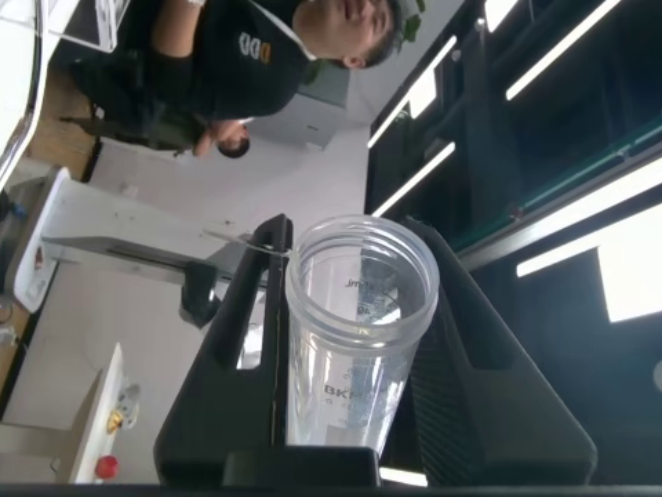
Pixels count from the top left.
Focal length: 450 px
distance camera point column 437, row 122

4.91m

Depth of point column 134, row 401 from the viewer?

1.99m

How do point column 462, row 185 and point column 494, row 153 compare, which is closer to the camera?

point column 494, row 153

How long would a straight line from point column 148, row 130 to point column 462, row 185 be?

3.19m

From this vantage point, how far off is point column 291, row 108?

3.38m

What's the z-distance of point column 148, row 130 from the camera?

2.28m

